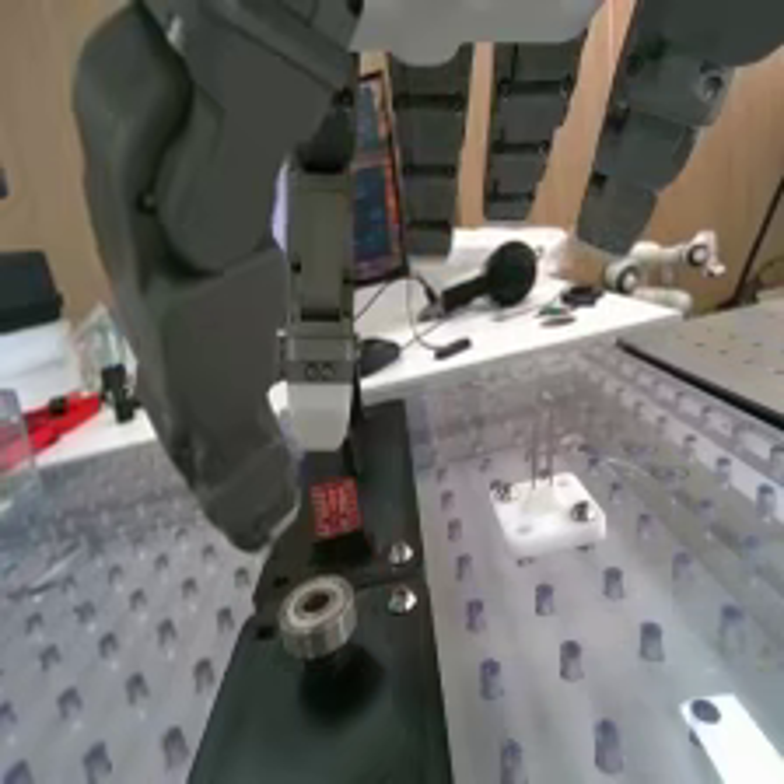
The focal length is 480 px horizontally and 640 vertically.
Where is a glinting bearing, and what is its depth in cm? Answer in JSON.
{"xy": [316, 617], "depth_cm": 14.1}
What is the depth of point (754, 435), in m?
0.228
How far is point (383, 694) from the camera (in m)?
0.135
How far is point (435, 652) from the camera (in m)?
0.144
